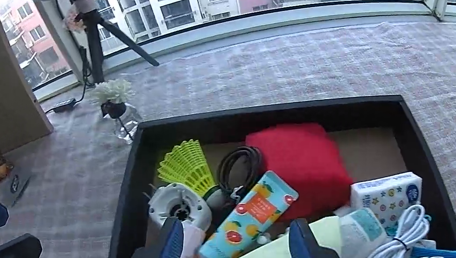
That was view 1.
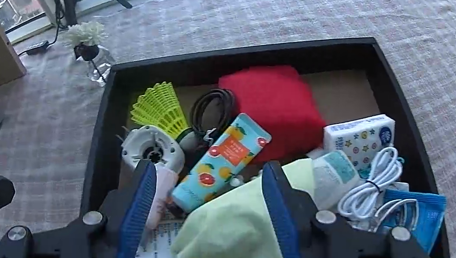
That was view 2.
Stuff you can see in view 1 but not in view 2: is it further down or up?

up

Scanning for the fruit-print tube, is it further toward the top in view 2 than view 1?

yes

